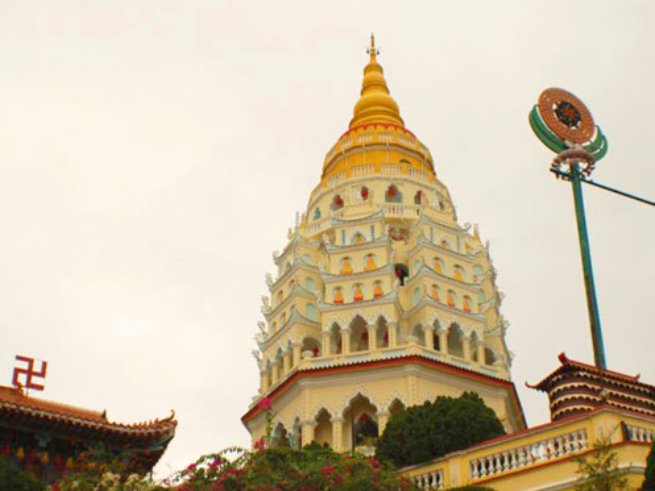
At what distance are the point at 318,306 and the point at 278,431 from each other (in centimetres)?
621

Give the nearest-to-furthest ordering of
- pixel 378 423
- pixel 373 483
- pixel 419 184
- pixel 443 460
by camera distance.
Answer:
pixel 373 483 → pixel 443 460 → pixel 378 423 → pixel 419 184

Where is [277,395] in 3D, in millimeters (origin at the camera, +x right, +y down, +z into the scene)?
(-2221, 6666, 45741)

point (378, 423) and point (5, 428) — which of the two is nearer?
point (5, 428)

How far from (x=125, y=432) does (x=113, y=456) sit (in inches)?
27.7

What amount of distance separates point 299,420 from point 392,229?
39.5 ft

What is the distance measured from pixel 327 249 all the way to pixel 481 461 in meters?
24.9

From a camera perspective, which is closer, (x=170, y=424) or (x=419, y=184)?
(x=170, y=424)

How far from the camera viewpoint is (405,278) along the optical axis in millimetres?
49826

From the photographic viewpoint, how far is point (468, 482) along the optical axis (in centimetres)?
2547

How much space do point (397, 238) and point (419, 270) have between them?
130 inches

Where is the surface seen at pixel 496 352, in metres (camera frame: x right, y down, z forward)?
(7.94, 5.02, 48.53)

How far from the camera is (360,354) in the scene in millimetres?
44396

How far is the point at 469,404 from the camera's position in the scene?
31042mm

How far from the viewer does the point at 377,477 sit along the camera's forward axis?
839 inches

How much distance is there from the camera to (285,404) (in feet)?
149

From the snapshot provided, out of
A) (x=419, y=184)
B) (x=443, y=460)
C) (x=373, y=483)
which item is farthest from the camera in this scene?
(x=419, y=184)

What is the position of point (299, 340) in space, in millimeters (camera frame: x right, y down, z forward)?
(-1275, 4374, 47515)

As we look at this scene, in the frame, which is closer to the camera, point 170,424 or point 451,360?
point 170,424

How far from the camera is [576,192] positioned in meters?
36.2

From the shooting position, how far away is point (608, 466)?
71.9 feet

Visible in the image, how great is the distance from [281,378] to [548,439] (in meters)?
23.2

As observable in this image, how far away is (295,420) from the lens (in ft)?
145
